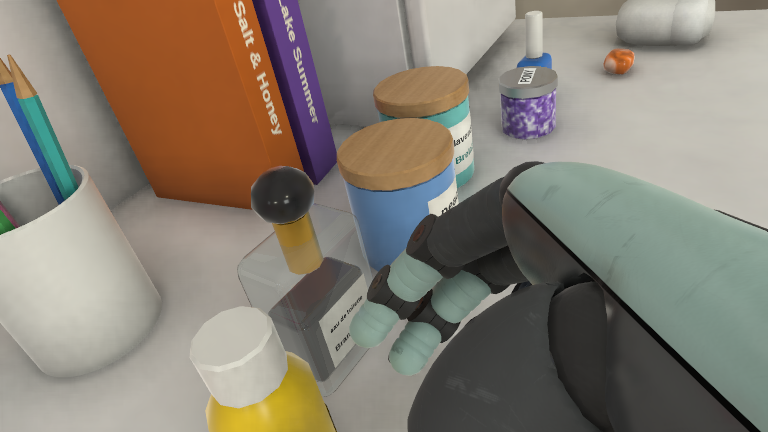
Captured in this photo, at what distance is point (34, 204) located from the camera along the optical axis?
0.954 ft

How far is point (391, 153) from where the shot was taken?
27.1 centimetres

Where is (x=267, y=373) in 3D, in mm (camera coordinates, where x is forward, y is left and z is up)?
(144, 32, -44)

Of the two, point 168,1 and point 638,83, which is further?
point 638,83

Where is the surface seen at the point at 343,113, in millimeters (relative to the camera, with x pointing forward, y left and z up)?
(470, 37, 93)

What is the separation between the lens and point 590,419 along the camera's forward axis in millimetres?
72

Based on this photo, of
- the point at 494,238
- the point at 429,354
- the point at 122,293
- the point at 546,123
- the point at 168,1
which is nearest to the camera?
the point at 494,238

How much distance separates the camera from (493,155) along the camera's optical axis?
389mm

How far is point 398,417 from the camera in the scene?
223 millimetres

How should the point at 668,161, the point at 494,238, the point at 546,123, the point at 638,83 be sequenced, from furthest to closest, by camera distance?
the point at 638,83, the point at 546,123, the point at 668,161, the point at 494,238

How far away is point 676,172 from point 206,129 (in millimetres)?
312

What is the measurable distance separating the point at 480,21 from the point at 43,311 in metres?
0.42

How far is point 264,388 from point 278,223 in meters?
0.07

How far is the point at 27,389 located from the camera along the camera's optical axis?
0.904 ft

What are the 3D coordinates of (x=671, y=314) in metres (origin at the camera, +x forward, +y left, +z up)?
(0.060, -0.034, -0.011)

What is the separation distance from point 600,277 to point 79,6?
375 mm

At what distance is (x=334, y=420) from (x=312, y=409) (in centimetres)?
7.7

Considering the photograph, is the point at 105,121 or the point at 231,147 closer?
the point at 231,147

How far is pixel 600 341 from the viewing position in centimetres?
7.0

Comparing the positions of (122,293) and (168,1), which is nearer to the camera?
(122,293)

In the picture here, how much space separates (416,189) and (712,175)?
0.20 metres

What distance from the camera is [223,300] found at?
0.31 metres

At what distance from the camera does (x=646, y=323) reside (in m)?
0.06
